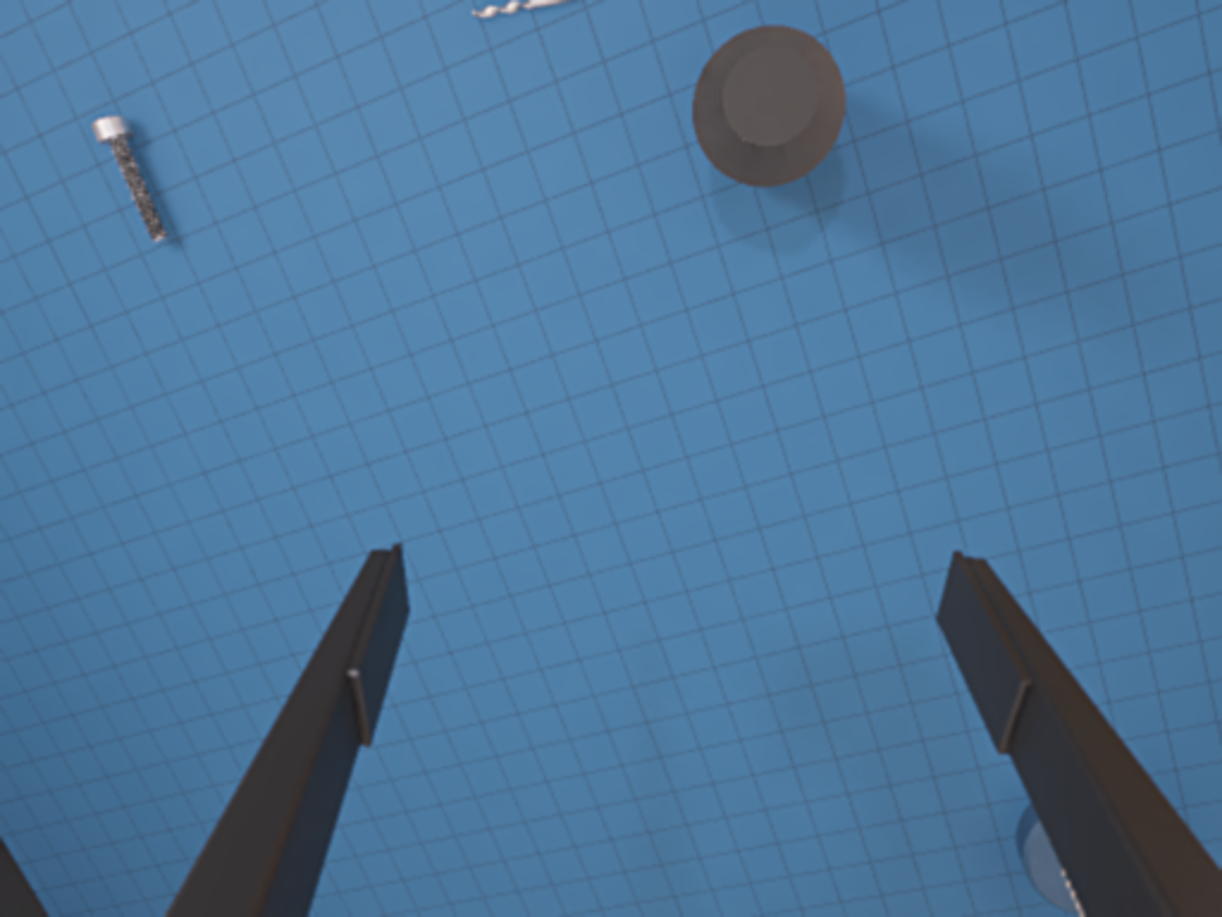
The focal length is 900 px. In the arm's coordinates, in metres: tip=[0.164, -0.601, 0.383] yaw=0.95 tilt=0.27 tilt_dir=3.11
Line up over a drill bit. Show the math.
Drill bit: pixel (519, 5)
Going straight down, the gripper lands at: (735, 277)
Error right in the picture ≈ -0.117 m
Error up in the picture ≈ 0.133 m
Picture right, in the arm's axes = (cos(yaw), sin(yaw)) = (cos(0.95), sin(0.95)) = (0.582, 0.813)
Picture up, in the arm's axes = (-sin(yaw), cos(yaw)) = (-0.813, 0.582)
Move = error right × picture right + error up × picture up = -0.117 × (0.582, 0.813) + 0.133 × (-0.813, 0.582) = (-0.176, -0.018) m
New position = tip + move = (0.164, -0.601) + (-0.176, -0.018) = (-0.012, -0.619) m
Length of the move = √((-0.176)² + (-0.018)²) = 0.177 m
Already lined up (within 0.02 m)? 0.177 ≥ 0.02, so no
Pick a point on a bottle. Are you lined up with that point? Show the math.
Bottle: pixel (769, 106)
Going straight down, the gripper lands at: (735, 277)
Error right in the picture ≈ 0.010 m
Error up in the picture ≈ 0.075 m
Picture right, in the arm's axes = (cos(yaw), sin(yaw)) = (cos(0.95), sin(0.95)) = (0.582, 0.813)
Picture up, in the arm's axes = (-sin(yaw), cos(yaw)) = (-0.813, 0.582)
Move = error right × picture right + error up × picture up = 0.010 × (0.582, 0.813) + 0.075 × (-0.813, 0.582) = (-0.055, 0.052) m
New position = tip + move = (0.164, -0.601) + (-0.055, 0.052) = (0.109, -0.549) m
Length of the move = √((-0.055)² + 0.052²) = 0.076 m
Lined up (within 0.02 m)? 0.076 ≥ 0.02, so no
